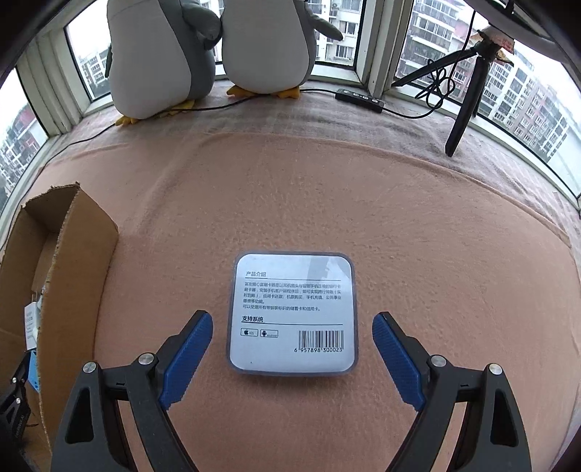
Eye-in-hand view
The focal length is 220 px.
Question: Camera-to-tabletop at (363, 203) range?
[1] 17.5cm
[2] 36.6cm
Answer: [1] 17.5cm

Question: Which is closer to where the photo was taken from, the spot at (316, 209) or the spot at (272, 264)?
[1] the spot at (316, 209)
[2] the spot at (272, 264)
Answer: [2] the spot at (272, 264)

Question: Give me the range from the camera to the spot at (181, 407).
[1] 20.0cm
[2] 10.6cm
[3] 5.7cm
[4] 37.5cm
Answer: [2] 10.6cm

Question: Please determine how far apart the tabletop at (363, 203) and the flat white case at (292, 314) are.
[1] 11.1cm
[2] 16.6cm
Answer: [1] 11.1cm

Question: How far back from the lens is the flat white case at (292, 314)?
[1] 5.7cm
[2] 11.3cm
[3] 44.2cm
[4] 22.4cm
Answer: [2] 11.3cm

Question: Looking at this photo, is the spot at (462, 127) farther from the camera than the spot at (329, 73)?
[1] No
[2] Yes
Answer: [1] No

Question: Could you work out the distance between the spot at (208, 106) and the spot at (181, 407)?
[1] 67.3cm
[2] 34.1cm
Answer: [2] 34.1cm

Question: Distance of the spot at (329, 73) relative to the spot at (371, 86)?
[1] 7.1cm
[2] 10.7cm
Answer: [1] 7.1cm

